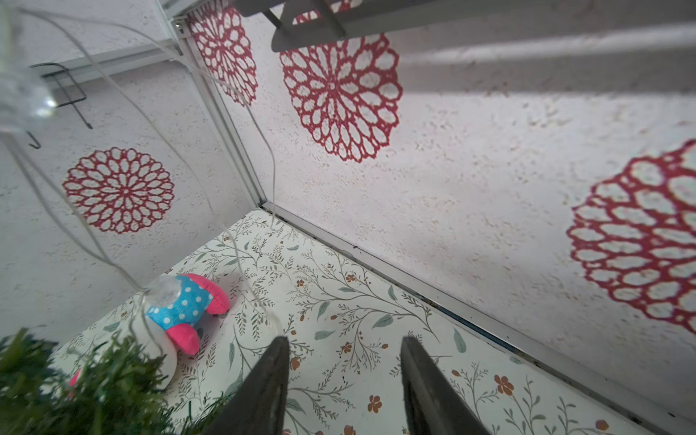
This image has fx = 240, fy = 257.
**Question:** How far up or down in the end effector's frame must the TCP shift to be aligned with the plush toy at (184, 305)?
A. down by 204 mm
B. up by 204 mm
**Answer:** A. down by 204 mm

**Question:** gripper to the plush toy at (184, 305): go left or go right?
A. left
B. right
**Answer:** A. left

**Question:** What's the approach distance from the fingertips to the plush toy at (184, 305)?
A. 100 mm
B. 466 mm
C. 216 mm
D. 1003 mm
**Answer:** C. 216 mm

